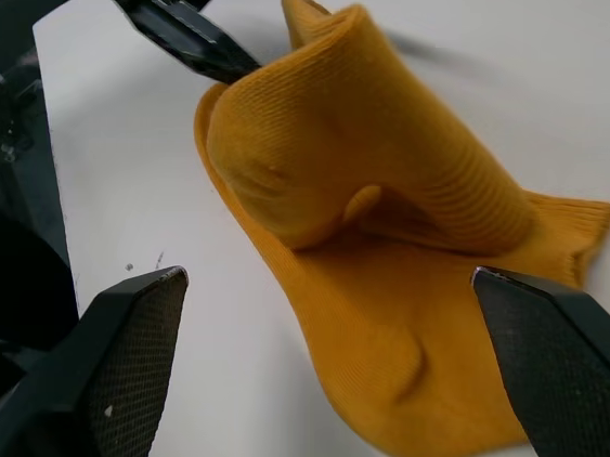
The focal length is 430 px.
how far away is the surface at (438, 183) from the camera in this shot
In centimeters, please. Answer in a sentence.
Looking through the camera, the surface at (438, 183) is about 11.2 centimeters away.
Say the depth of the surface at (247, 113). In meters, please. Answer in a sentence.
From the lens, the surface at (247, 113) is about 0.103 meters away.
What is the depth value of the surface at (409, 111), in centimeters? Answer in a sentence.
Along the camera's viewing axis, the surface at (409, 111) is 9.8 centimeters out.
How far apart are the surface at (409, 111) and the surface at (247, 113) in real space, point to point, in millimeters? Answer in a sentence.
Measured in 3D, the distance from the surface at (409, 111) to the surface at (247, 113) is 38 millimeters.
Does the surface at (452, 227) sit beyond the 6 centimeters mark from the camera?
Yes
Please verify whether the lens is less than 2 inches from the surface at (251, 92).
No
